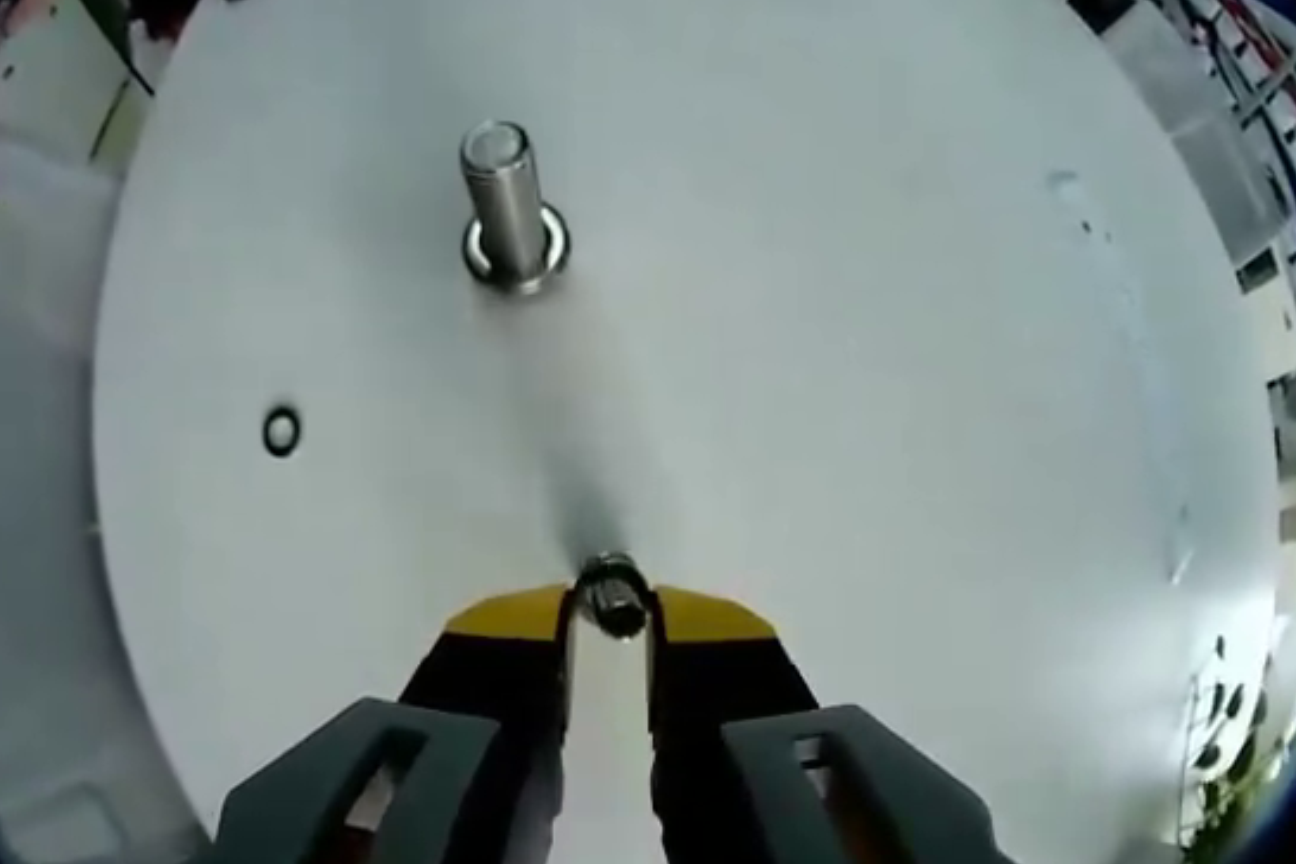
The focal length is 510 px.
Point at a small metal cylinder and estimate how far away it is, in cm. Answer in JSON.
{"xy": [494, 148], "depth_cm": 11.3}
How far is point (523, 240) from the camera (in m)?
0.14
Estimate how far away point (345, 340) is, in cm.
16.8
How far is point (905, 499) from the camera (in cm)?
15.3
